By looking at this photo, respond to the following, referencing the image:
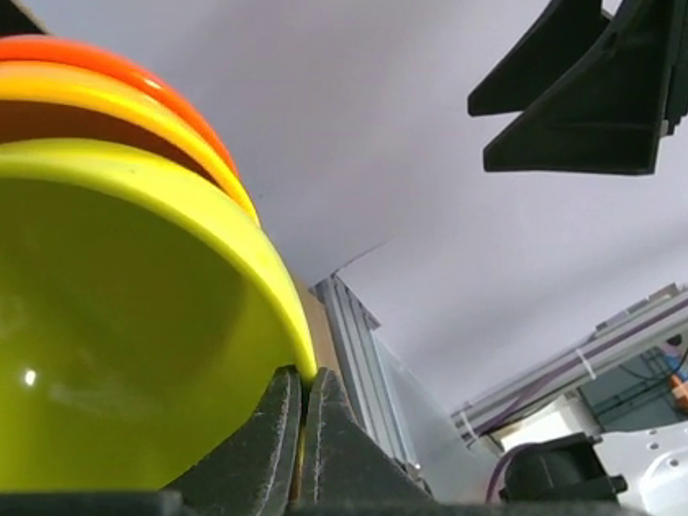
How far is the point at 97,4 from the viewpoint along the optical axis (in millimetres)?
487

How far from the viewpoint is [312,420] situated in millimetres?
108

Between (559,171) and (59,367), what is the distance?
254 millimetres

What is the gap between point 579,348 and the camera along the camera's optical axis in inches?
31.37

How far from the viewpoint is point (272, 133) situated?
579 mm

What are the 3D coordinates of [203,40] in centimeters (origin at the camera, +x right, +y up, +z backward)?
(-11.1, 17.2, -51.8)

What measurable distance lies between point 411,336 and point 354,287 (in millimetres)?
107

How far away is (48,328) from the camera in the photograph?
174 mm

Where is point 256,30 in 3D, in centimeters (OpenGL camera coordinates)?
(-7.0, 18.0, -52.0)

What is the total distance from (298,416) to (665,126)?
283mm

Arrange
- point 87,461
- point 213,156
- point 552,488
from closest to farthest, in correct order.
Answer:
point 213,156 < point 87,461 < point 552,488

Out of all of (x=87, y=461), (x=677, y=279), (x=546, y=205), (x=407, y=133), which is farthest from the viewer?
(x=677, y=279)

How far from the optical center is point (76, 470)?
6.74 inches

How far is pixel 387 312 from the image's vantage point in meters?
0.72

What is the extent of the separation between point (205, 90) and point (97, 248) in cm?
40.4

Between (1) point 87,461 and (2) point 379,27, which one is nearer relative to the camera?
(1) point 87,461

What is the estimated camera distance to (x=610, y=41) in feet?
0.97

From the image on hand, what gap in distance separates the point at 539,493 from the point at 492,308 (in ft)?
1.10

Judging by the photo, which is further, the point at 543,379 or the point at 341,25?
the point at 543,379

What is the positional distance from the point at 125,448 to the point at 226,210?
87 mm

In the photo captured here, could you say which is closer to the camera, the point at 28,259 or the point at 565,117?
the point at 28,259

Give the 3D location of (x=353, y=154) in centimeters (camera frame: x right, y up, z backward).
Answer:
(0.8, 9.5, -60.3)

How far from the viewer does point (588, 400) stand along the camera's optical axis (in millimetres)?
2460
